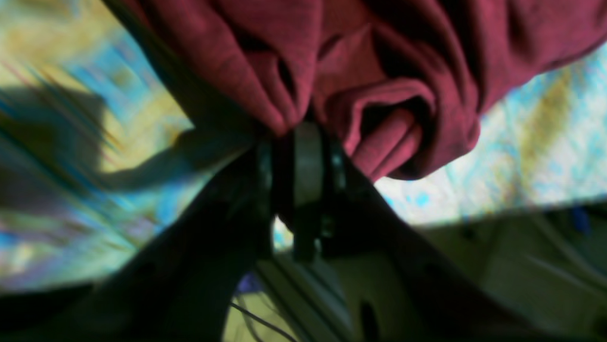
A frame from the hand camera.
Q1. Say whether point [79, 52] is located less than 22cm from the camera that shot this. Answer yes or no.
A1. yes

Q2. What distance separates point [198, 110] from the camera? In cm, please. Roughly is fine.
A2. 13cm

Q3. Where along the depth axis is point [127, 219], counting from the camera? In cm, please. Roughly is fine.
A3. 13cm

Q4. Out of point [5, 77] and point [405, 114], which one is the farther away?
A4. point [405, 114]

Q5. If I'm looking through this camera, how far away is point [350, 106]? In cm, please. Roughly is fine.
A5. 13cm

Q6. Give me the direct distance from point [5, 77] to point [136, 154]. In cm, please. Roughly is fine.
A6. 5cm

